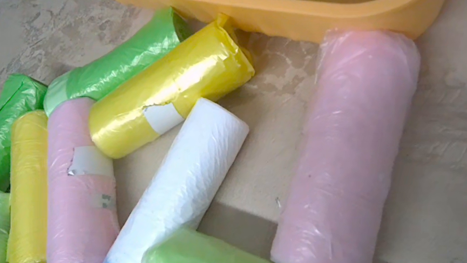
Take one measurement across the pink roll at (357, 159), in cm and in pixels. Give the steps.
Real size ~ 5.3 cm
Opposite edges: (299, 145), (393, 168)
Size in the image = sqrt((393 - 299)**2 + (168 - 145)**2) = 97 px
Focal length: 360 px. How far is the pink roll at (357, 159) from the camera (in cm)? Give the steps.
Depth = focal length * real size / size in the image = 360 * 5.3 / 97 = 19.7 cm
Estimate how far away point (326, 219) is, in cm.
18.9
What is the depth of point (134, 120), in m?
0.28
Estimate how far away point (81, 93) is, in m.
0.33
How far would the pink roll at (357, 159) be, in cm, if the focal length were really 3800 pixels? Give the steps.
Depth = focal length * real size / size in the image = 3800 * 5.3 / 97 = 207.6 cm
